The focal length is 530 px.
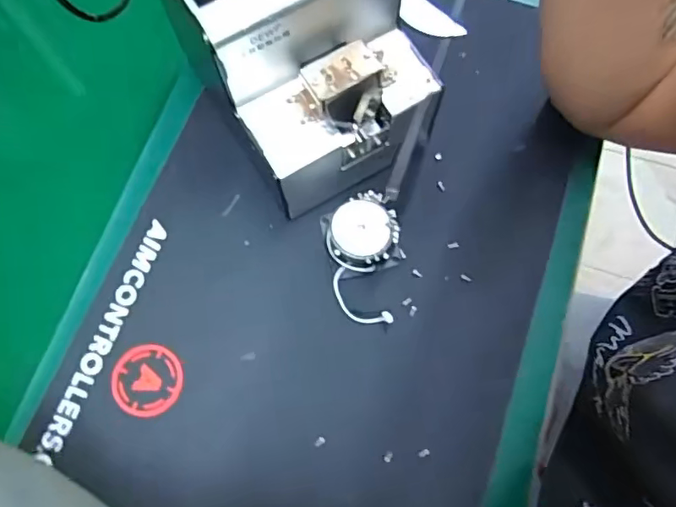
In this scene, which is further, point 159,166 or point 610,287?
point 610,287

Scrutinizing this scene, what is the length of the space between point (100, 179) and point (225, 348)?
31.5 cm

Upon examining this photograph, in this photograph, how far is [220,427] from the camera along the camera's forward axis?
356mm

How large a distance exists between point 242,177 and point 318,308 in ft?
0.395

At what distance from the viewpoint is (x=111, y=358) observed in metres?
0.373

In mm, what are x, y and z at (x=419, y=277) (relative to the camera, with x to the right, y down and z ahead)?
(60, 18, 387)

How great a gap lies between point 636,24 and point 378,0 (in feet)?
0.475

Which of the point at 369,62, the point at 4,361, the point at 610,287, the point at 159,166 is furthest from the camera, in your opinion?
the point at 610,287

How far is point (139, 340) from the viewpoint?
376 millimetres

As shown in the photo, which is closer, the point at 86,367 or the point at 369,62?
the point at 369,62

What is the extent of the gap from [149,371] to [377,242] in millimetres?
183

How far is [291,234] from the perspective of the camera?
1.304 ft

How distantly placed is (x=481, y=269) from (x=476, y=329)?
0.046m

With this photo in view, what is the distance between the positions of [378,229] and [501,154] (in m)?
0.127

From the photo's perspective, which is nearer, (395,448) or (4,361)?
(395,448)

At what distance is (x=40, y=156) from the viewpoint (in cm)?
55.0

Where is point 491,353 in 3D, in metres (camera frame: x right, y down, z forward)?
(0.107, 0.070, 0.370)

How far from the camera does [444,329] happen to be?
1.231ft

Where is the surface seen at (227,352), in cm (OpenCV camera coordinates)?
(-7.8, 7.1, 37.6)

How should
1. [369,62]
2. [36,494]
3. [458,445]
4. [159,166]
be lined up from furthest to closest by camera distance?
1. [159,166]
2. [458,445]
3. [369,62]
4. [36,494]

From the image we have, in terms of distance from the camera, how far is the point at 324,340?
0.375m

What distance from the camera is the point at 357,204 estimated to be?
37.8 cm

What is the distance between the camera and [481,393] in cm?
36.1
